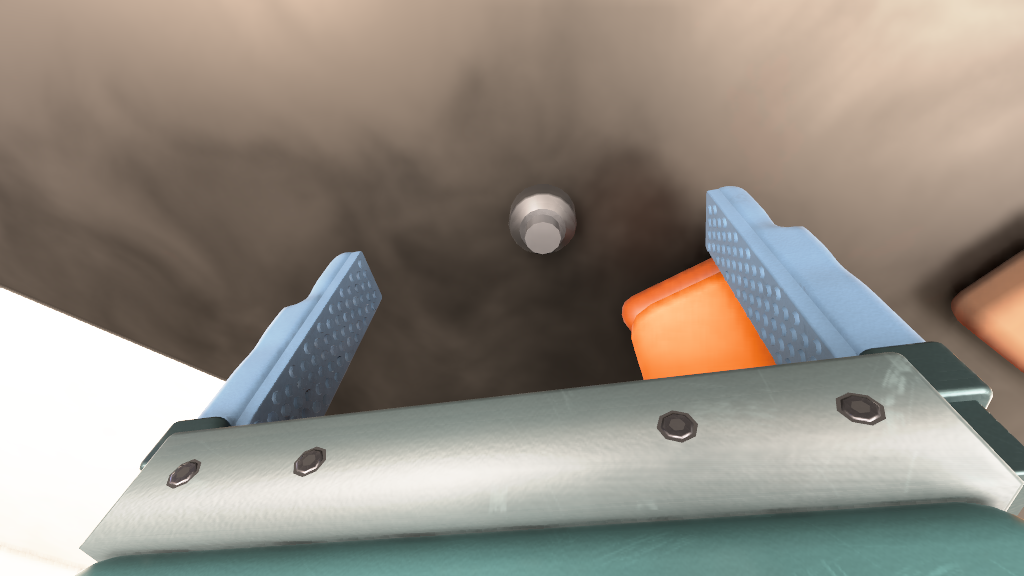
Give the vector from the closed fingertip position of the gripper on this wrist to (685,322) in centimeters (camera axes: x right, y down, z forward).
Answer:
(4.6, 2.3, -1.5)

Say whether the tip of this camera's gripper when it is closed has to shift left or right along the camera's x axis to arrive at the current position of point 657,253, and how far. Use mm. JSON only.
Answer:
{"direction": "right", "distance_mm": 50}

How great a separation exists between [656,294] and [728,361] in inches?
1.86

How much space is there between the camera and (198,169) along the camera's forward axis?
0.542ft

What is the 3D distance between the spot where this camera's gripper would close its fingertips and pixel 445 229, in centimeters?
3.9

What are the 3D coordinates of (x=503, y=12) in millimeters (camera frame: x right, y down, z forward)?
(-2, -80, 134)

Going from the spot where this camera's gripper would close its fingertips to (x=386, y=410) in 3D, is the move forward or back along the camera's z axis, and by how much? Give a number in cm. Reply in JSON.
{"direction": "back", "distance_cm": 8.1}

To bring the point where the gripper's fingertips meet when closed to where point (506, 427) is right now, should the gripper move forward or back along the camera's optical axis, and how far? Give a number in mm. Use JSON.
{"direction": "back", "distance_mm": 89}

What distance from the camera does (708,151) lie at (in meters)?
0.15

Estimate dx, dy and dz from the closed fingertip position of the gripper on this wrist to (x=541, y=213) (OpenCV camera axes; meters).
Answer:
(0.004, -0.012, 0.003)

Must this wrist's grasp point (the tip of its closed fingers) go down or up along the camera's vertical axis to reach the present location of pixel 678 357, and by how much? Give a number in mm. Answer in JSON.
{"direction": "down", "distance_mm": 33}

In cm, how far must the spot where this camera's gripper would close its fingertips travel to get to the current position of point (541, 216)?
1.2

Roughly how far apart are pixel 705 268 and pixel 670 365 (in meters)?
0.05

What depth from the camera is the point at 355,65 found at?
0.471 ft

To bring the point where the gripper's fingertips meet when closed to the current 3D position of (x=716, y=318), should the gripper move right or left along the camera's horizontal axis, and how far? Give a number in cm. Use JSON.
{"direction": "right", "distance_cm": 5.3}

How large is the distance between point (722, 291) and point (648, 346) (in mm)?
27

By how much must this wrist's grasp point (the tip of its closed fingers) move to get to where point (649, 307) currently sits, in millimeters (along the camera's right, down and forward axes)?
(39, 19, -1)

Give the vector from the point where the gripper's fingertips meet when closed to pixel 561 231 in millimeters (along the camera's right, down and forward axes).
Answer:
(11, -6, 7)

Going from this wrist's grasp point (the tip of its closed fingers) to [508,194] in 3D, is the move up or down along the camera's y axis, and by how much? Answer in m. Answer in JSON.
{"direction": "up", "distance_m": 0.020}

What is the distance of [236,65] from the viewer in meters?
0.14
